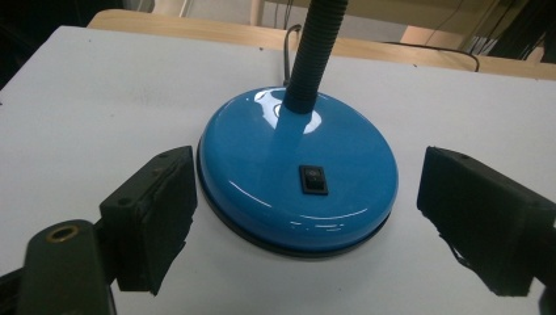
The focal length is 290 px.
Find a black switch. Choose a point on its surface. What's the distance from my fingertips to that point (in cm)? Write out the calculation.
Where the fingertips would meet: pixel (302, 176), depth ≈ 11.4 cm
Black switch: pixel (314, 180), depth ≈ 17.0 cm
Forward = object depth − fingertip depth = 17.0 − 11.4 = 5.6 cm
Right of the fingertips ≈ 1.2 cm
Down from the fingertips ≈ 0.6 cm
Total distance = √(forward² + right² + down²) = √(5.6² + 1.2² + 0.6²) = 5.8 cm
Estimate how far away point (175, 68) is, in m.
0.271
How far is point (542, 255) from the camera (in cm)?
6.6
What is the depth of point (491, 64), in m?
0.464
